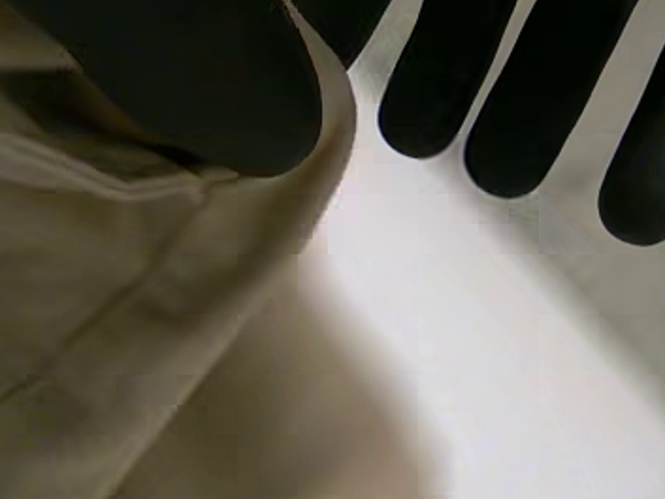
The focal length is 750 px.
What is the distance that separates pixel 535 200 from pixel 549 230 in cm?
2.6

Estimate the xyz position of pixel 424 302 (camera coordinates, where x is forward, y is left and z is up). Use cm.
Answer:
(40.9, -5.1, -2.9)

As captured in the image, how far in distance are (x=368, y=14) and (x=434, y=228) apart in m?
0.381

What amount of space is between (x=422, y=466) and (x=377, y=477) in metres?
0.032

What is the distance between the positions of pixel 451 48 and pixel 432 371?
24.9 centimetres

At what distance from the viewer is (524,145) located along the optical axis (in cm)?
12.3

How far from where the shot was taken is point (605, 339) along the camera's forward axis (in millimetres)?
578

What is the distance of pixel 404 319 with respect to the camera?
1.225ft

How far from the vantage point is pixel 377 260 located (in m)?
0.403

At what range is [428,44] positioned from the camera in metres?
0.128

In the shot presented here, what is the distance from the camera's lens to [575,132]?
0.559 metres

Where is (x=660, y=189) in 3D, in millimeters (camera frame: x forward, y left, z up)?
(109, -50, 9)

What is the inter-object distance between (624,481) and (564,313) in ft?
0.582

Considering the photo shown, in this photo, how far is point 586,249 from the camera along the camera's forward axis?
0.571 metres

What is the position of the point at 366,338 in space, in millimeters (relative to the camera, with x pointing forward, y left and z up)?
(333, -16, -39)

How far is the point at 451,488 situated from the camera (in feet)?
0.981

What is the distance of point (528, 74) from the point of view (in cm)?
12.3
